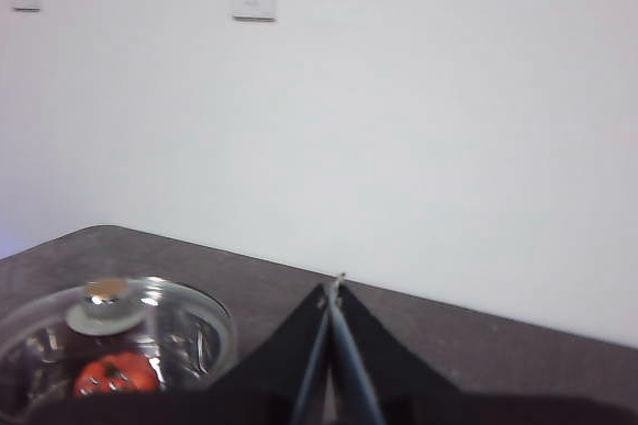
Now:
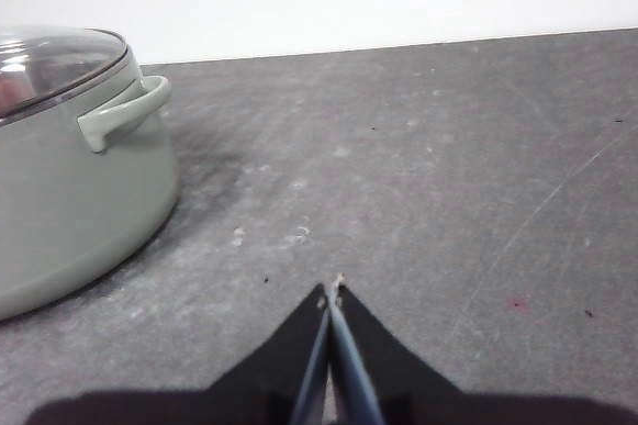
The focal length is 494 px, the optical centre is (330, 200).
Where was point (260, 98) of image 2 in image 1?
hidden
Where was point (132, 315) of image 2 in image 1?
out of view
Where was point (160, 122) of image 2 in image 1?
hidden
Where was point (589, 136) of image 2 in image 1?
out of view
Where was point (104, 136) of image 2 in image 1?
hidden
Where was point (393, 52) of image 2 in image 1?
[428, 306]
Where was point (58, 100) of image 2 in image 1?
hidden
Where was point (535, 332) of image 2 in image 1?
out of view
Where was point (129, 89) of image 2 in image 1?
hidden
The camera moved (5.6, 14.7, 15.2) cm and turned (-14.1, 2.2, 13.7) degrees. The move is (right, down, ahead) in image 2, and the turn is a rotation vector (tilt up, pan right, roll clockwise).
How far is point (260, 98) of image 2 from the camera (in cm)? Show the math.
Same point in image 1: hidden, so can't triangulate
Depth by eye ≈ 64.4 cm
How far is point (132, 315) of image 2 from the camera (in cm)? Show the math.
Same point in image 1: out of view, so can't triangulate
Depth by eye ≈ 32.6 cm
